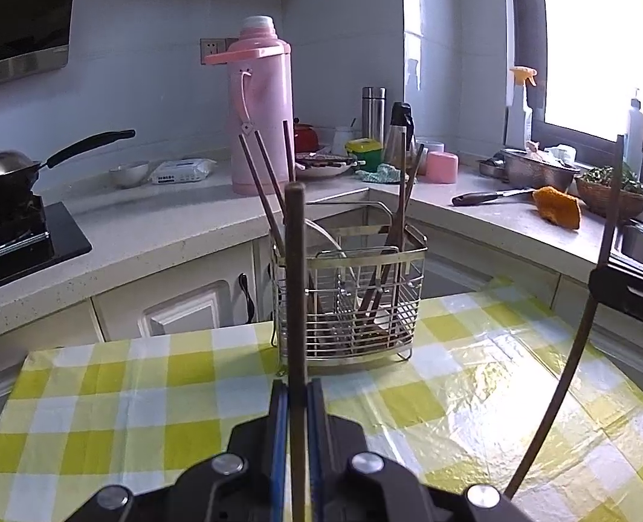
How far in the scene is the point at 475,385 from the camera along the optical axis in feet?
1.273

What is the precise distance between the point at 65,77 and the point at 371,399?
3.444ft

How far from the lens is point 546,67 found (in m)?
0.997

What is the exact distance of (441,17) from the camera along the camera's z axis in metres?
0.941

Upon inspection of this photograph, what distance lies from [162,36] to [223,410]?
105.5 cm

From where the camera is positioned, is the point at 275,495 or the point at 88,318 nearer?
the point at 275,495

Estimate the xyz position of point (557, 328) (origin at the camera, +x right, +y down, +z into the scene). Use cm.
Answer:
(37.2, 9.5, 49.3)

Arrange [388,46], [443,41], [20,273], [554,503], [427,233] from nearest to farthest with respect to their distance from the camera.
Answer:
1. [554,503]
2. [20,273]
3. [427,233]
4. [388,46]
5. [443,41]

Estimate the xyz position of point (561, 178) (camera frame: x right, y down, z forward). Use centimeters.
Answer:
(61.7, -22.7, 80.3)

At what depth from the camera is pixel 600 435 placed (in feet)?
0.978

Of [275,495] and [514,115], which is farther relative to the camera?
[514,115]

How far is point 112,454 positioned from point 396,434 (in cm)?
27.9

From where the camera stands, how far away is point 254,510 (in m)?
0.064

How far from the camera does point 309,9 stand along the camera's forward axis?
1.034m

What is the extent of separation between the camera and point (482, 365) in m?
0.420

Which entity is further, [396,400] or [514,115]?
[514,115]

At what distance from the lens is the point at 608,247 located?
0.143 m

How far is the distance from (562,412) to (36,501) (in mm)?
560

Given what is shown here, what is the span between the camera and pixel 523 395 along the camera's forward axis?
0.369 metres

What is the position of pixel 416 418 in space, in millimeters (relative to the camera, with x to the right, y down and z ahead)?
(99, 157, 345)

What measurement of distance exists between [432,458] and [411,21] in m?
1.020

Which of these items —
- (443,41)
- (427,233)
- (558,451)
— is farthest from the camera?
(443,41)

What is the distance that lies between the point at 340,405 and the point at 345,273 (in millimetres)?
135
